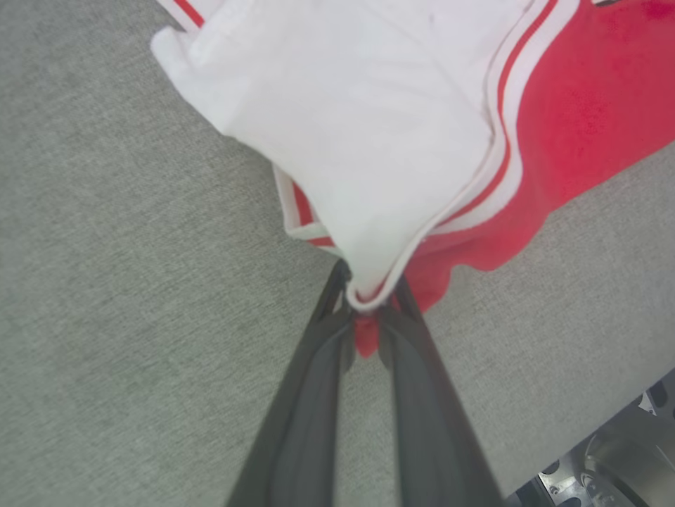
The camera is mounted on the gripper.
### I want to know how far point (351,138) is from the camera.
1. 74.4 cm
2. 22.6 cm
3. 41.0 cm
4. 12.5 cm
4. 12.5 cm

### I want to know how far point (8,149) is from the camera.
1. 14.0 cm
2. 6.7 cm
1. 14.0 cm

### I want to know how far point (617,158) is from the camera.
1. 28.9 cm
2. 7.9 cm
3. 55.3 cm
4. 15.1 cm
4. 15.1 cm

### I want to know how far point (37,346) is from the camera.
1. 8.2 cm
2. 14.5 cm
2. 14.5 cm

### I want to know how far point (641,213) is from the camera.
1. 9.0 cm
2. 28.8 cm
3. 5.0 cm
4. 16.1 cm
4. 16.1 cm

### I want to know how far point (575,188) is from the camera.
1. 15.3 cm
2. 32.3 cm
1. 15.3 cm

